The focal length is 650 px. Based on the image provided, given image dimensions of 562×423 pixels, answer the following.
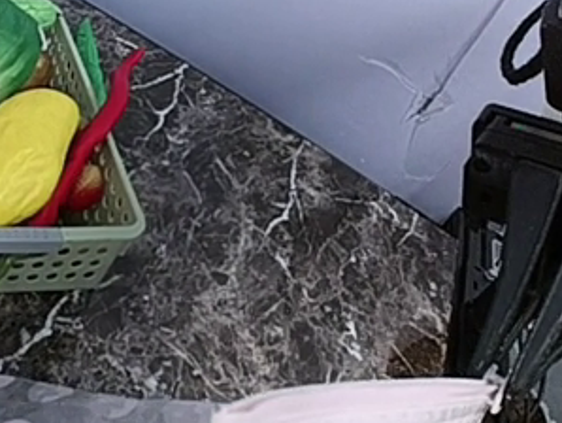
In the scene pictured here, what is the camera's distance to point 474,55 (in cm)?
75.3

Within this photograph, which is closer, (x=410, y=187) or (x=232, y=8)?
(x=232, y=8)

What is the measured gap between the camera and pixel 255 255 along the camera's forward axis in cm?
60.1

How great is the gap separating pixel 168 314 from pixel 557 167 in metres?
0.351

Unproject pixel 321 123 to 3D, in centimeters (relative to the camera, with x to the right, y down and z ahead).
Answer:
(5.4, -11.5, 85.4)

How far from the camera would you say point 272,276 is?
59.4 cm

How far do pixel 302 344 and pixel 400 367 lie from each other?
0.353 ft

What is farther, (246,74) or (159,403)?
(246,74)

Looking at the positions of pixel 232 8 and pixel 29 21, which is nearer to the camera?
pixel 29 21

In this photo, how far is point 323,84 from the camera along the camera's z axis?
0.825 m

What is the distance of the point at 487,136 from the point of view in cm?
24.0

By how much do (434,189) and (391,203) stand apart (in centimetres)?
10.0

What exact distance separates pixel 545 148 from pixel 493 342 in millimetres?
76

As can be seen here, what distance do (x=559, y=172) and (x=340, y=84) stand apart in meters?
0.619

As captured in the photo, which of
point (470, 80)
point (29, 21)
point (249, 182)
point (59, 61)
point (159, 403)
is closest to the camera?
point (159, 403)

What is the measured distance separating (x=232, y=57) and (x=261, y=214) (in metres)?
0.283

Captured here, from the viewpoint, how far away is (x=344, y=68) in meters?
0.807

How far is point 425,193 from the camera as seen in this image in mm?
867

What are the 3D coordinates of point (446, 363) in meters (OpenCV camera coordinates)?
(0.162, 0.147, 0.607)

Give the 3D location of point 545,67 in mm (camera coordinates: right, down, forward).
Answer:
(83, -43, 187)

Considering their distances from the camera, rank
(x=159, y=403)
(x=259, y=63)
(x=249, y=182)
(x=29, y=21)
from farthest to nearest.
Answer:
(x=259, y=63)
(x=249, y=182)
(x=29, y=21)
(x=159, y=403)

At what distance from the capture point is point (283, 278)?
0.601m

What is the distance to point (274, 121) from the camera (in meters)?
0.788
